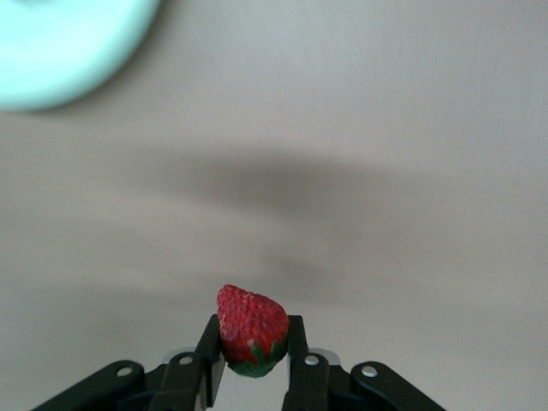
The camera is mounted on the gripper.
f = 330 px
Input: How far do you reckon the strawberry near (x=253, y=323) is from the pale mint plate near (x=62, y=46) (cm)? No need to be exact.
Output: 18
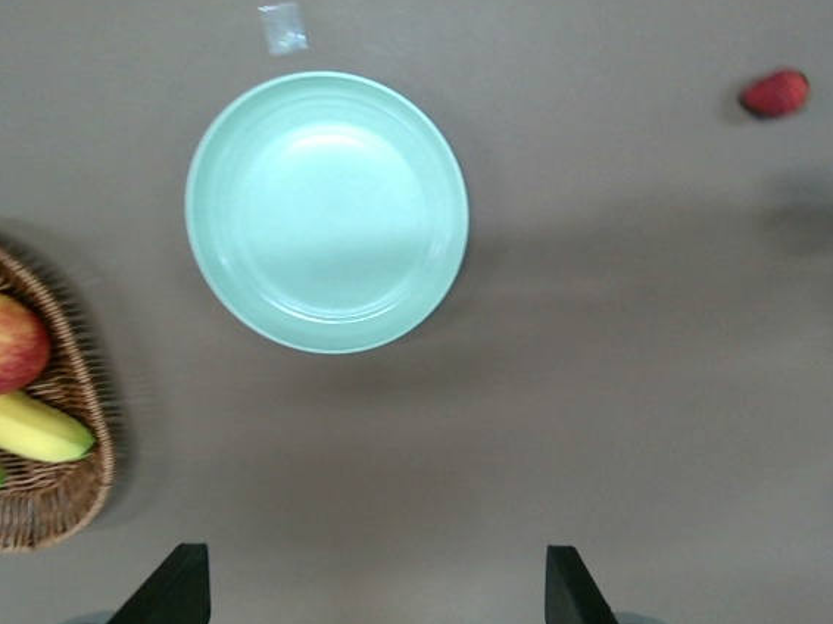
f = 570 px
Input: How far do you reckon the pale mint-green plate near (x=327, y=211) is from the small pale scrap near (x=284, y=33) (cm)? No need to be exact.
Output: 12
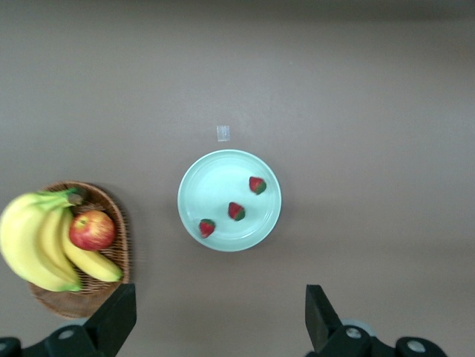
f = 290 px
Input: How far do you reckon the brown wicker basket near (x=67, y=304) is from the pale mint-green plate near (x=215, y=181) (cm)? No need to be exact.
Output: 39
